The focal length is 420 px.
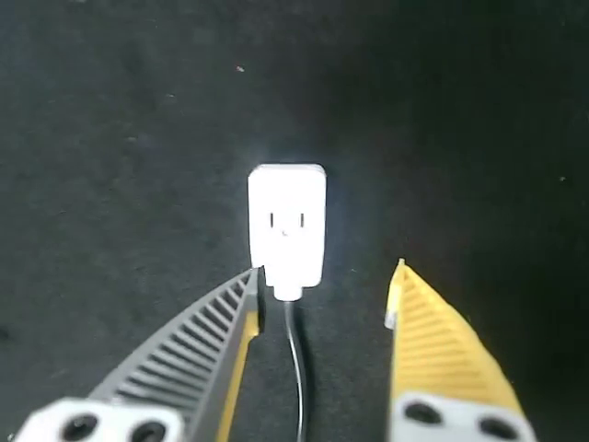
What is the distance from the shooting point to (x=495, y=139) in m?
0.17

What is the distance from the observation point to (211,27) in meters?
0.17

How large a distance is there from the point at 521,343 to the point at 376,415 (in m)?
0.07

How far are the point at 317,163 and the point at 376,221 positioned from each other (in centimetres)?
3.6

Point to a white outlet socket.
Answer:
(287,221)

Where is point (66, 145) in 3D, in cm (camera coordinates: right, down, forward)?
(-9.6, -3.1, 18.5)

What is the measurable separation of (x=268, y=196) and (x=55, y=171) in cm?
10.0

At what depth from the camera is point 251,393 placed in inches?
8.01

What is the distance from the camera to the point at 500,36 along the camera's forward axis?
16.2cm

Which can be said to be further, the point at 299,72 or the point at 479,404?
the point at 299,72

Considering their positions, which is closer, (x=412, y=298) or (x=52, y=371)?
(x=412, y=298)

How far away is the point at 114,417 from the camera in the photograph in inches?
2.82

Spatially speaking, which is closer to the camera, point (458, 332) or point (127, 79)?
point (458, 332)

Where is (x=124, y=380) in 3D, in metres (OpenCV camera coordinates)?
(-0.032, 0.033, 0.084)

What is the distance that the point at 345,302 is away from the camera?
190 mm

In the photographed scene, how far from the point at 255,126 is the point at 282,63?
28 mm

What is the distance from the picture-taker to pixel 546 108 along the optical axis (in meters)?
0.17

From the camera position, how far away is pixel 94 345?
0.20 meters
